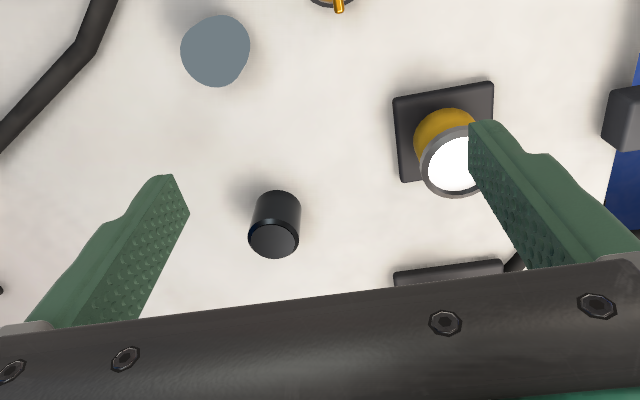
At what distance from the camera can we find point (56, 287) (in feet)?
0.344

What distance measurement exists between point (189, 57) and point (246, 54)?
0.161ft

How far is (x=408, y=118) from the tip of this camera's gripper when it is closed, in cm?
23.9

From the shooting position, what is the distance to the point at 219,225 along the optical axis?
1.494 feet

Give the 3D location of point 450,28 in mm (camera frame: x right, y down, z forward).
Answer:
(110, -145, 336)

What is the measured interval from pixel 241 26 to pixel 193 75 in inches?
2.44

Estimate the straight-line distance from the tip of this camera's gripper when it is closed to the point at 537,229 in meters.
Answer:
0.080

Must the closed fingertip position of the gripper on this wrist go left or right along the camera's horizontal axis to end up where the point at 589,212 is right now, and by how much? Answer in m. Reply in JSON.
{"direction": "right", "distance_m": 0.061}

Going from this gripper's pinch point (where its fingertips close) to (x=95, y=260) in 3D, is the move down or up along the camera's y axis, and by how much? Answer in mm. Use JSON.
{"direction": "down", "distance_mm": 28}

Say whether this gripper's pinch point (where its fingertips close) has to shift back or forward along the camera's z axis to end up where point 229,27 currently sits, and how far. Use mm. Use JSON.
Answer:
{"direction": "forward", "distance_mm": 148}

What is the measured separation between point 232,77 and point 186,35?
43 millimetres

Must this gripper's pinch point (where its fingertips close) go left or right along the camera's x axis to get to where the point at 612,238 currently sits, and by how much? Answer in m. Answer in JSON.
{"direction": "right", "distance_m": 0.061}

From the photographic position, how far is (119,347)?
6.6cm

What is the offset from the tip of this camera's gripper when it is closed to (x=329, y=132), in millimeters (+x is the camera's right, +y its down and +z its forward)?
(10, -55, 237)

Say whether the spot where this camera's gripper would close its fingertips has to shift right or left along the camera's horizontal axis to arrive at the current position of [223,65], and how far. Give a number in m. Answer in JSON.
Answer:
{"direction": "left", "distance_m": 0.070}

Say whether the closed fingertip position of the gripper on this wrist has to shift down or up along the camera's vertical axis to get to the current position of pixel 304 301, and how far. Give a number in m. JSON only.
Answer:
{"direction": "down", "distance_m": 0.028}

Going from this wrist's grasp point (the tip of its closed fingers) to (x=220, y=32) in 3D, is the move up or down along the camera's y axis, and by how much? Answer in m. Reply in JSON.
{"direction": "up", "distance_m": 0.112}

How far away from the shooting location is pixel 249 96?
0.371 metres

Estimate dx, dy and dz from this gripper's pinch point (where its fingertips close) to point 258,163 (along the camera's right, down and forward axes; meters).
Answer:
(-0.063, -0.027, 0.258)

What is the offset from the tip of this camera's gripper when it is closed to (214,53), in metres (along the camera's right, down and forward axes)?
(-0.075, -0.093, 0.131)
